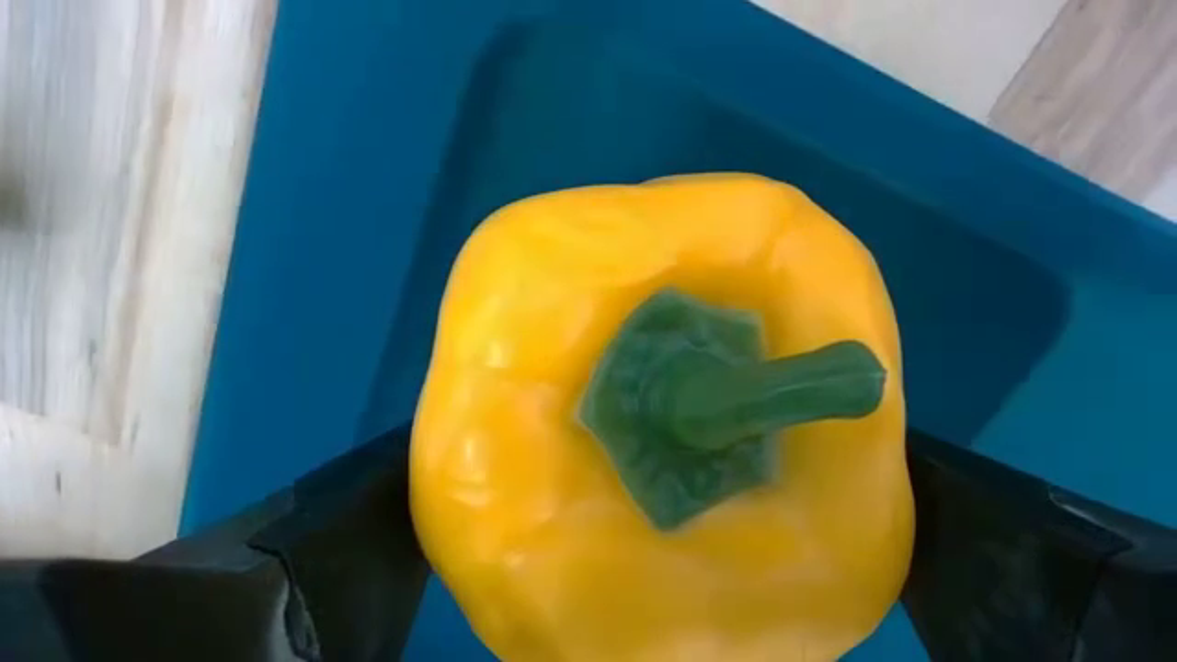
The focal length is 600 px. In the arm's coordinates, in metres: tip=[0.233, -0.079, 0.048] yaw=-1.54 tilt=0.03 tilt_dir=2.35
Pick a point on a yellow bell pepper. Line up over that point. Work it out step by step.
Yellow bell pepper: pixel (662, 405)
Where the gripper would land: (649, 441)
Error right in the picture ~ -0.001 m
Error up in the picture ~ 0.024 m
Picture right, in the arm's axes = (cos(yaw), sin(yaw)) = (cos(-1.54), sin(-1.54)) = (0.031, -1.000)
Picture up, in the arm's axes = (-sin(yaw), cos(yaw)) = (1.000, 0.031)
Move = error right * picture right + error up * picture up = -0.001 * (0.031, -1.000) + 0.024 * (1.000, 0.031) = (0.024, 0.002) m
Target = tip + move = (0.233, -0.079) + (0.024, 0.002) = (0.257, -0.077) m
Length of the move = sqrt(0.024**2 + 0.002**2) = 0.024 m
Lined up to begin with (within 0.02 m)? 0.024 >= 0.02, so no
